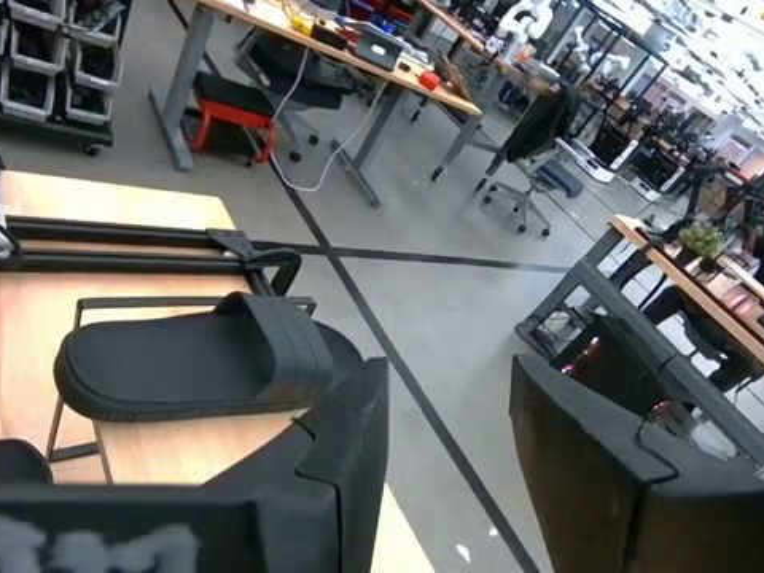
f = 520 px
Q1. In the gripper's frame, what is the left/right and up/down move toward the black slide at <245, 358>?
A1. 13.0 cm to the left and 13.7 cm down

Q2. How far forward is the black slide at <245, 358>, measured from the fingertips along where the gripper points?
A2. 26.0 cm

